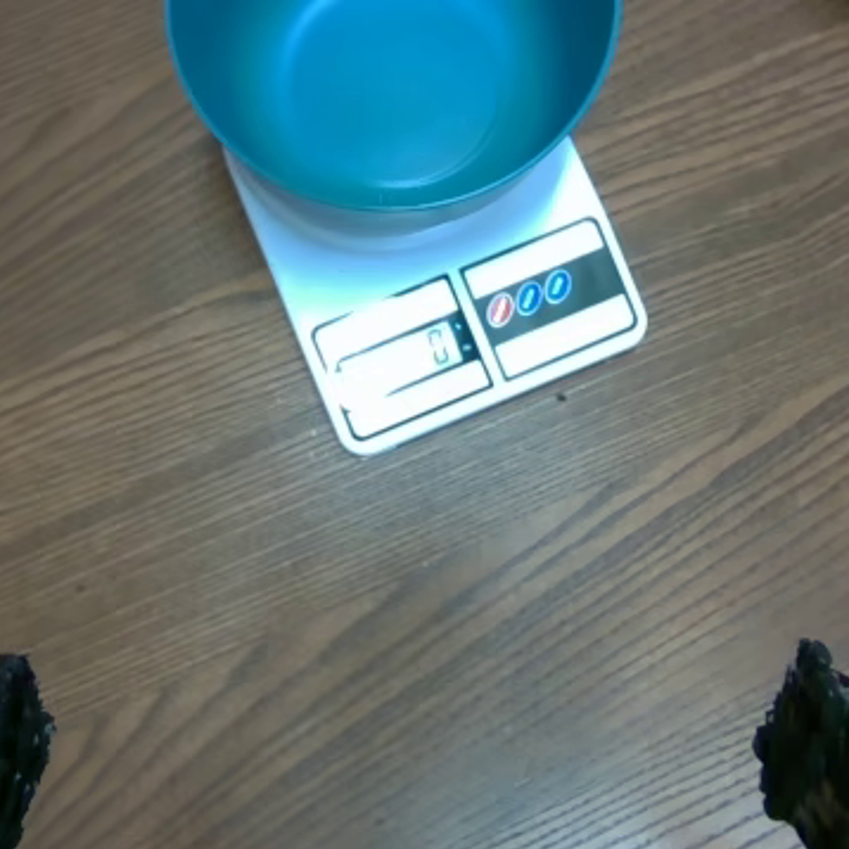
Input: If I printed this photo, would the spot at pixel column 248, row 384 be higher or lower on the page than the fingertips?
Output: higher
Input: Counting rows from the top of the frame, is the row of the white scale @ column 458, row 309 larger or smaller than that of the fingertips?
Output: smaller
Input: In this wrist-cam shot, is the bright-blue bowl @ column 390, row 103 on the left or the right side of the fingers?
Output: left
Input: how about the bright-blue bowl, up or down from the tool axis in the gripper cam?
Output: up
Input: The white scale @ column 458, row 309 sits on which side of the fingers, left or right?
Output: right
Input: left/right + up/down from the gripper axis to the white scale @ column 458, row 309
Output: right 1.6 cm; down 3.3 cm
